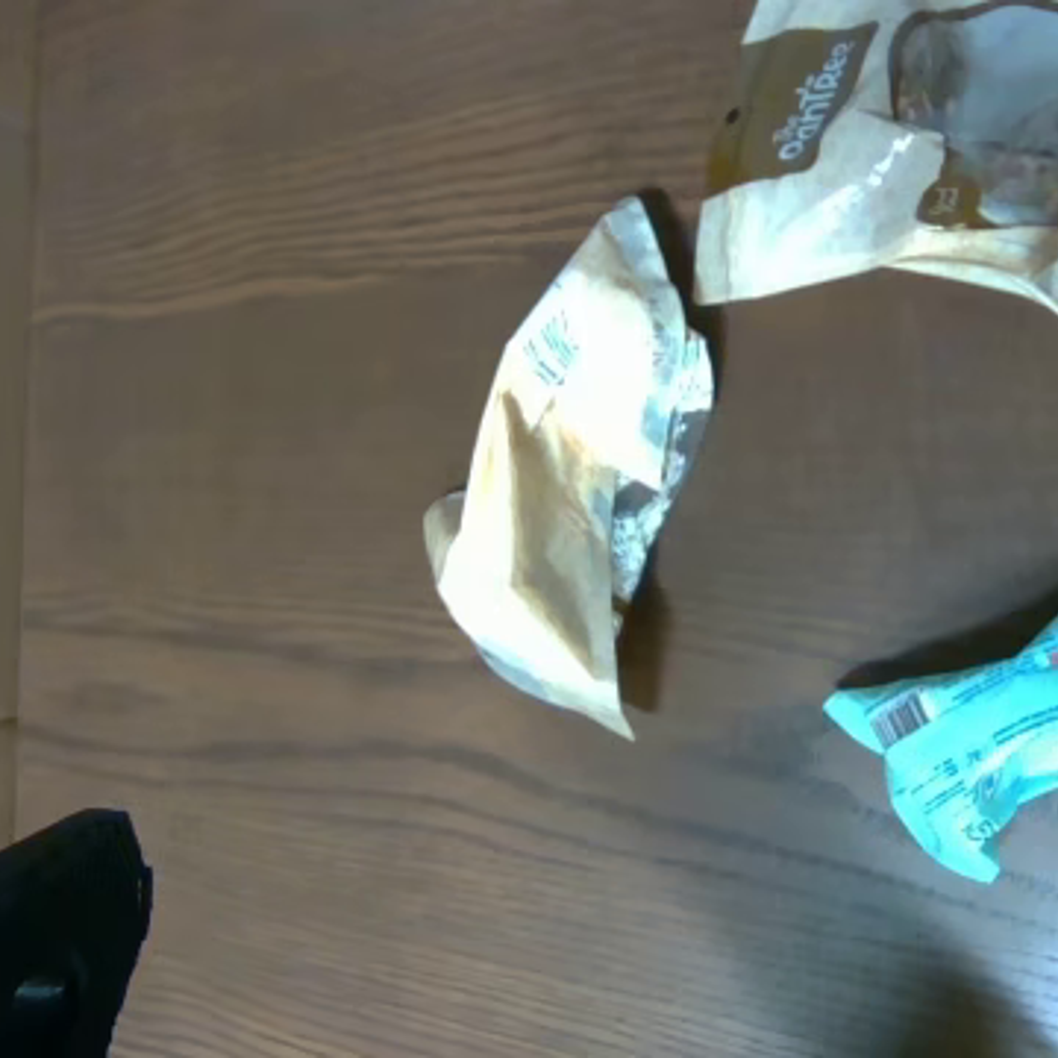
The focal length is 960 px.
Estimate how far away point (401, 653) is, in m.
0.473
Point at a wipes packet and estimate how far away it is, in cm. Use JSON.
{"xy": [539, 539], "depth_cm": 37.9}
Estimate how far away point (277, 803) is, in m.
0.508
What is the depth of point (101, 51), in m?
0.593
